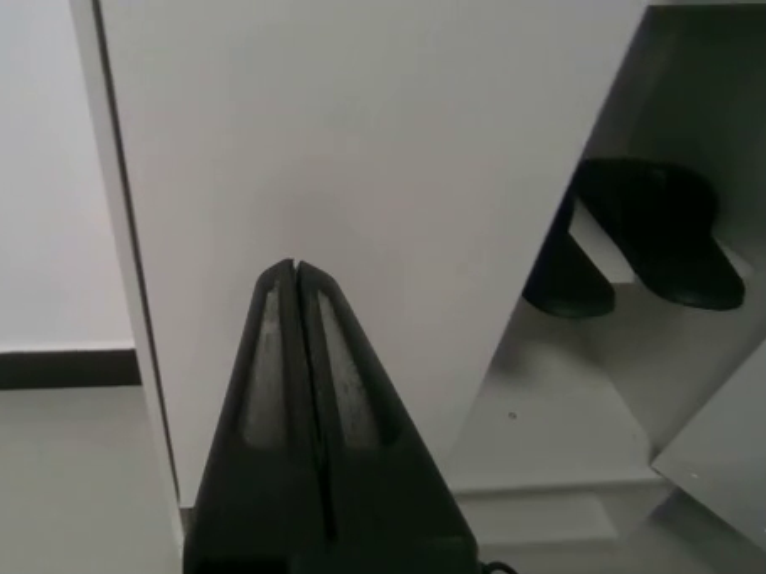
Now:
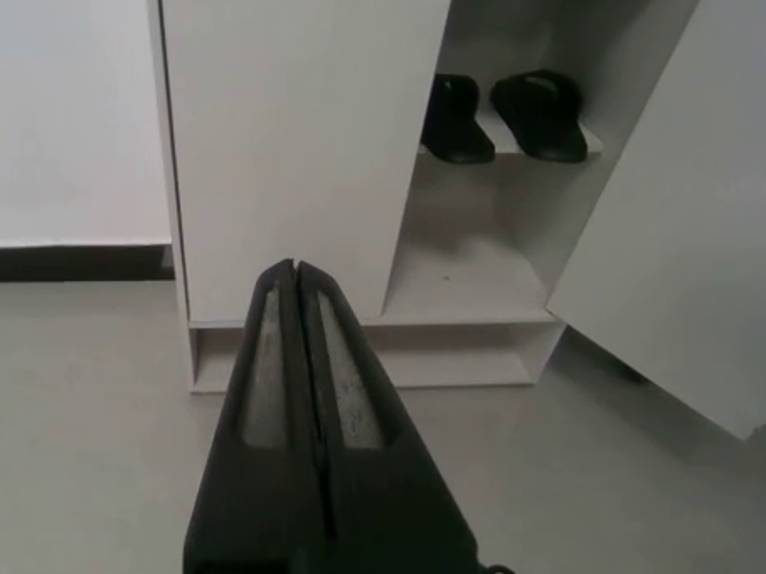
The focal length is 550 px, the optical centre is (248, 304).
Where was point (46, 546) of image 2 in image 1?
out of view
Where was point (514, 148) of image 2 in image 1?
[629, 278]
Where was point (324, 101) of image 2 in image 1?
[375, 258]
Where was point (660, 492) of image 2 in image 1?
out of view
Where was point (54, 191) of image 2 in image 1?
[6, 292]
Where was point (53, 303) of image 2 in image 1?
[10, 424]
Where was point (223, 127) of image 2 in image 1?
[217, 296]
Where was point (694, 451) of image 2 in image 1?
out of view
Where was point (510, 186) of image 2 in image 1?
hidden
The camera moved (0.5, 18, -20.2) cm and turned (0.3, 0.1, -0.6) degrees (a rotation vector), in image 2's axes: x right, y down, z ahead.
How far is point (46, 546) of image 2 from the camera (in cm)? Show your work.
Same point in image 1: out of view, so can't triangulate
Depth ~ 69.4 cm
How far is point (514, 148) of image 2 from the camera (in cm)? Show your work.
Same point in image 1: (629, 278)
Lens distortion: small
Without the rotation = (629, 278) rotated by (-0.3, -0.1, 0.6) degrees = (628, 285)
Disparity in y = 285 - 148 = 137 px
Pixels from centre = 285 - 304 = -19 px
Depth = (focal length * move down - pixels from centre * move ahead) / disparity = (550 * 18 - (-19) * (-20.2)) / 137 = (9900 - 383.8) / 137 = 9516.2 / 137 = 69.5 cm
